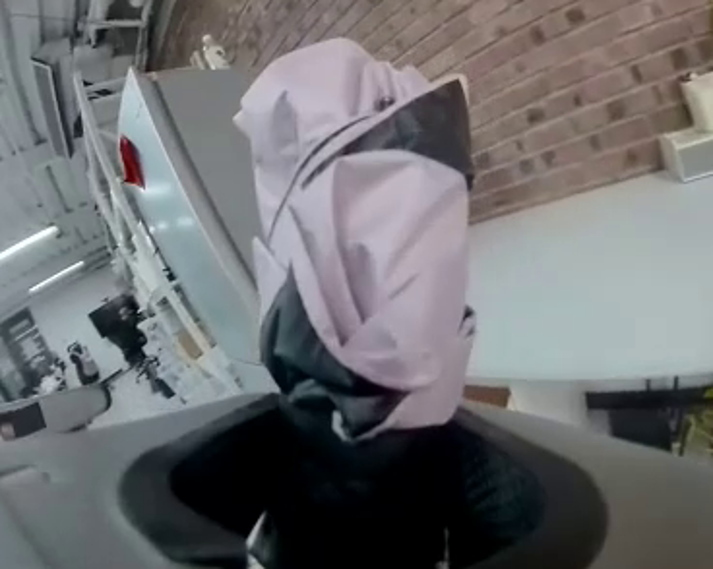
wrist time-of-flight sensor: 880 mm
Depth estimate for the spot at pixel (357, 227), please. -> It's about 3.1 in away.
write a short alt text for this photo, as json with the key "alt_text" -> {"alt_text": "a folded bundle of pale pink and black fabric in front of a robot gripper, with a brick-patterned surface and a white tabletop behind it"}
what is distance of pixel (520, 266) to the camera -> Maybe 19.5 in.
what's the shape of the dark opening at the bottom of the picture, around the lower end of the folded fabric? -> it's a wide opening with rounded corners that narrows toward the left and right sides.
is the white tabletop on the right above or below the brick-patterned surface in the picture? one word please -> below
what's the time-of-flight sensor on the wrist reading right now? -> the wrist time-of-flight sensor reads 880 mm.
